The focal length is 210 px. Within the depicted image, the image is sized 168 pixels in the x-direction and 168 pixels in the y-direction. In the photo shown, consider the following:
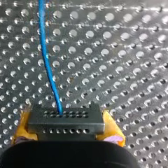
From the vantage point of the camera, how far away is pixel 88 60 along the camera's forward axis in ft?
0.866

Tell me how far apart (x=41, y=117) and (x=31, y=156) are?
40 mm

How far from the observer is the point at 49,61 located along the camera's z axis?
0.270 meters

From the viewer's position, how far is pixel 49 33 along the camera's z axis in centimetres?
25.7

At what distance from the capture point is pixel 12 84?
290 mm

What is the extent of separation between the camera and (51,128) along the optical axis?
11.1 centimetres

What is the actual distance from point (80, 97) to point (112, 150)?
0.202m

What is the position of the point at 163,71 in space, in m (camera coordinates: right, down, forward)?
(0.092, -0.014, 0.258)

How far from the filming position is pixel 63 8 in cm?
24.4

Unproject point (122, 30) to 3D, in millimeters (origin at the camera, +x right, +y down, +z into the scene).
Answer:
(43, -60, 246)

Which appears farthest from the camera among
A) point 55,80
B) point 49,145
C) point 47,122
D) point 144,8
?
point 55,80

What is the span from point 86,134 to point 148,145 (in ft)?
0.700

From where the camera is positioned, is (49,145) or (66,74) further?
(66,74)

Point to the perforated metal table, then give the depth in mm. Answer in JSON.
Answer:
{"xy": [140, 70], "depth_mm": 261}

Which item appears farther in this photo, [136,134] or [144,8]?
[136,134]

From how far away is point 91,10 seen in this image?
0.792 ft

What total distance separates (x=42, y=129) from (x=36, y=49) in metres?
0.174

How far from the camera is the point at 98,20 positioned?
0.245 metres
